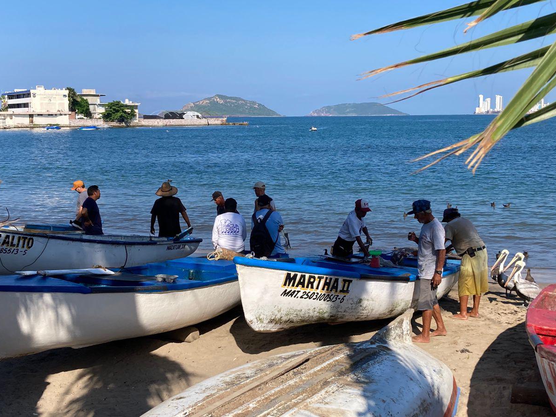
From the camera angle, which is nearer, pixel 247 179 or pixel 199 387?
pixel 199 387

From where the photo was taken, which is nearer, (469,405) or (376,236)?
(469,405)

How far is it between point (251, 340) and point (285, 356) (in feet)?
8.02

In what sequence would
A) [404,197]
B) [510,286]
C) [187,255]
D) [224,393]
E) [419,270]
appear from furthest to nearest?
[404,197] → [187,255] → [510,286] → [419,270] → [224,393]

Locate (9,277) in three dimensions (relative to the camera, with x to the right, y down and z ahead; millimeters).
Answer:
(-3287, 849, 7331)

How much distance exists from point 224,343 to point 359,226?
110 inches

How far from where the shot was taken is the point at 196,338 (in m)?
8.75

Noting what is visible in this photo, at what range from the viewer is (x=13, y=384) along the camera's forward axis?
7.39 metres

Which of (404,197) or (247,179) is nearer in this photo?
(404,197)

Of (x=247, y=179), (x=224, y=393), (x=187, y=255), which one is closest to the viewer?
(x=224, y=393)

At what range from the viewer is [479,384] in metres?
6.94

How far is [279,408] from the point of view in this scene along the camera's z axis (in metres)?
4.95

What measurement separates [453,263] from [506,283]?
0.94 meters

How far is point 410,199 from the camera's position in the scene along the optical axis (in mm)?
26717

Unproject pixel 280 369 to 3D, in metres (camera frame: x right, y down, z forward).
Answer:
(0.02, 1.55, 5.80)

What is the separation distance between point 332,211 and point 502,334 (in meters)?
14.7

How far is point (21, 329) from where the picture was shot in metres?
6.83

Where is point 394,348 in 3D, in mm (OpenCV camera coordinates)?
(1278, 1532, 6599)

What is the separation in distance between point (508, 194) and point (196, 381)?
23852 millimetres

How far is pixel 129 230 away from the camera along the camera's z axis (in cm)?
1953

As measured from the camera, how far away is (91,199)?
480 inches

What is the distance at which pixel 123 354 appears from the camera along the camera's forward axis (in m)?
8.28

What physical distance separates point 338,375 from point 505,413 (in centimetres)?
196
